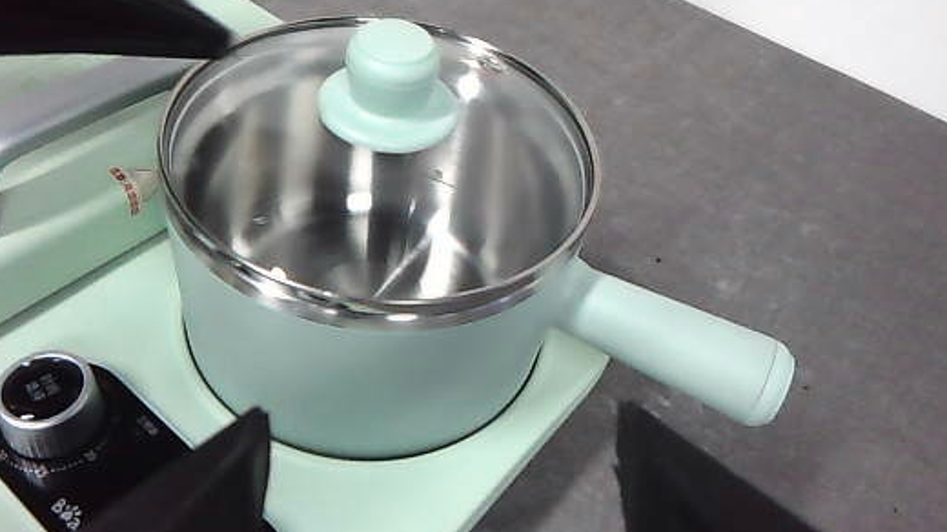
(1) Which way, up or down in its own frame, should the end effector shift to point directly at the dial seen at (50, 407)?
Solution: To aim directly at the dial seen at (50, 407), the end effector must shift, in its own frame, down.
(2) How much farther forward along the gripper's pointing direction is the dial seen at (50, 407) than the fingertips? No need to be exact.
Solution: Approx. 5 inches.
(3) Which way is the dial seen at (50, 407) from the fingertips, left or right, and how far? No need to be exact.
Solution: Roughly 5 inches left for the dial seen at (50, 407).
